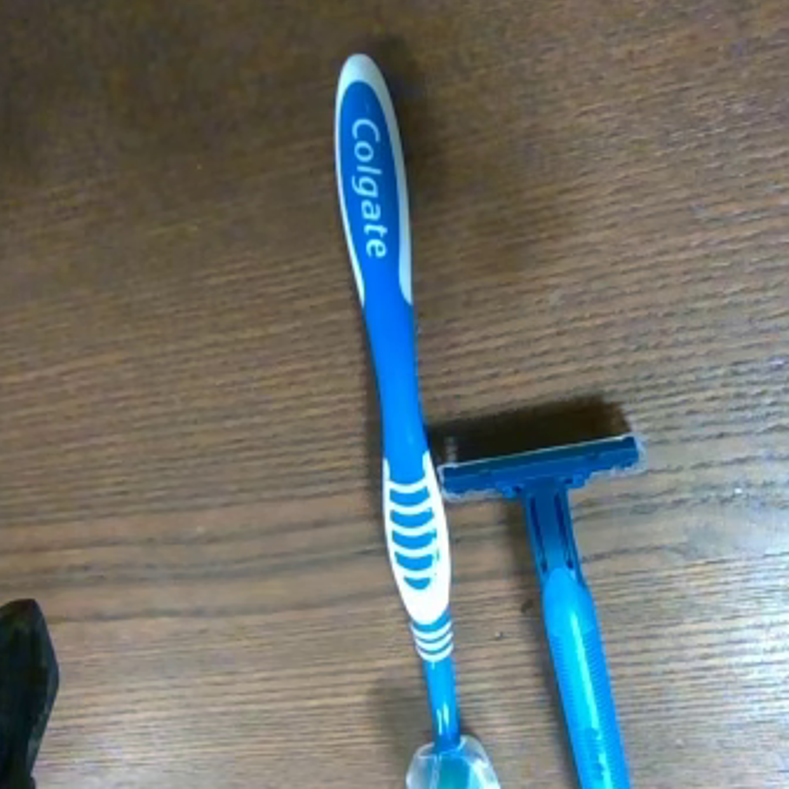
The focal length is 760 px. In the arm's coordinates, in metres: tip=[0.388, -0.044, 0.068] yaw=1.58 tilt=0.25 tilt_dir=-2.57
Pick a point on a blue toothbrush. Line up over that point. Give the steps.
Blue toothbrush: pixel (372, 233)
Going straight down, the gripper lands at: (460, 463)
Error right in the image ≈ -0.018 m
Error up in the image ≈ 0.047 m
Image right, in the arm's axes = (cos(yaw), sin(yaw)) = (cos(1.58), sin(1.58)) = (-0.009, 1.000)
Image up, in the arm's axes = (-sin(yaw), cos(yaw)) = (-1.000, -0.009)
Move = error right × image right + error up × image up = -0.018 × (-0.009, 1.000) + 0.047 × (-1.000, -0.009) = (-0.047, -0.018) m
New position = tip + move = (0.388, -0.044) + (-0.047, -0.018) = (0.341, -0.062) m
Length of the move = √((-0.047)² + (-0.018)²) = 0.050 m
Lined up before moving (within 0.02 m)? 0.050 ≥ 0.02, so no
